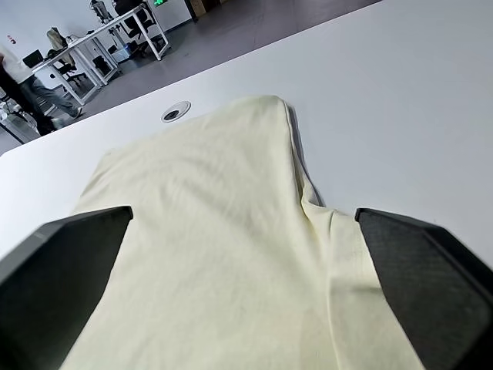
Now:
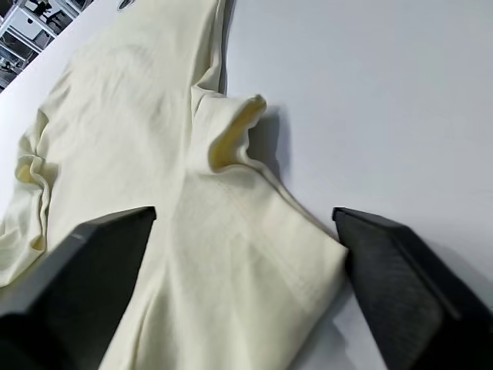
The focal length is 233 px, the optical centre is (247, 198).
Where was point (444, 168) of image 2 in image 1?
out of view
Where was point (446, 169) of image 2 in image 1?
out of view
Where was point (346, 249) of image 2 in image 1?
on the gripper
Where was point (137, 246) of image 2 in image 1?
on the gripper
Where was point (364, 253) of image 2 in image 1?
on the gripper
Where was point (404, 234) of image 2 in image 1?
on the gripper
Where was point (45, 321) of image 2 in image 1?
on the gripper
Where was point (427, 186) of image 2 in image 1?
out of view
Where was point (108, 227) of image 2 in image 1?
on the gripper
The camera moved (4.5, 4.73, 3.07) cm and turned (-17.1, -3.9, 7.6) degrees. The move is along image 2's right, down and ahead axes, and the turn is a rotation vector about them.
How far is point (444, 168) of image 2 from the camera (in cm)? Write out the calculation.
In image 1: out of view, so can't triangulate
Depth ≈ 8.7 cm
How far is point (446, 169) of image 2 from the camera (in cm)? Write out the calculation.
In image 1: out of view, so can't triangulate
Depth ≈ 8.6 cm
